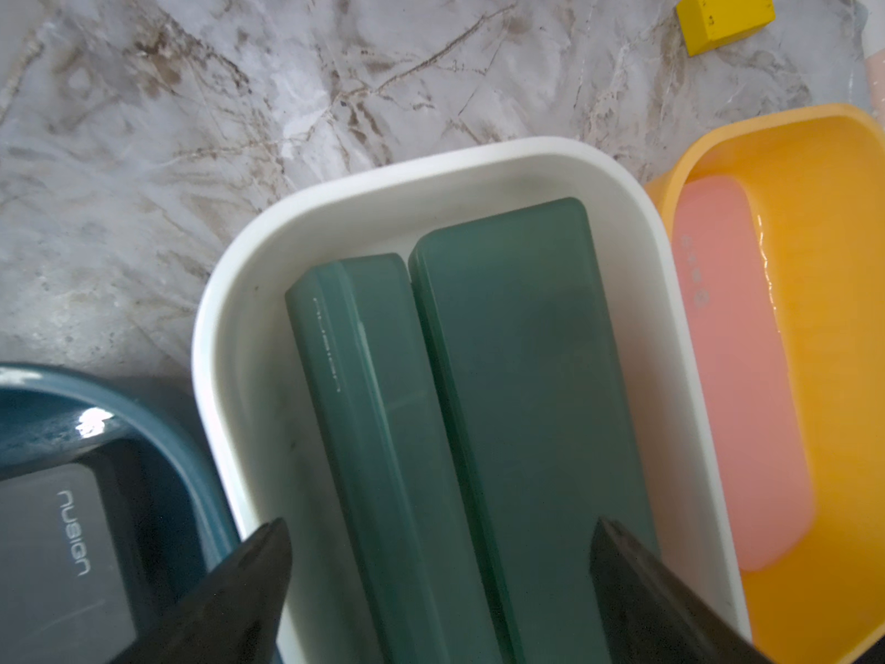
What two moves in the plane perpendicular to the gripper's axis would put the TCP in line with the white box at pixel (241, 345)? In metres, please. To center the white box at pixel (241, 345) on the tool axis, the gripper moves 0.063 m left and 0.032 m up.
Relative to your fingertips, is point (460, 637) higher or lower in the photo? Point (460, 637) is lower in the photo.
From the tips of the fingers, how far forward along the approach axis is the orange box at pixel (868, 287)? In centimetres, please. Approximately 13.2 cm.
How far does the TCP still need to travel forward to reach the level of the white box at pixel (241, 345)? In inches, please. Something like 1.5 in.
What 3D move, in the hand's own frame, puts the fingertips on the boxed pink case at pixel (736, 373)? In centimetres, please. You'd move 16.7 cm right, 2.8 cm down and 11.9 cm forward.
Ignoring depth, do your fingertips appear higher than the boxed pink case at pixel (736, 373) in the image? No.
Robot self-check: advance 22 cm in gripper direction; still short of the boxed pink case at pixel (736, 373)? No
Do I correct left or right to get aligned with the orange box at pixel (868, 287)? Confirmed: right.
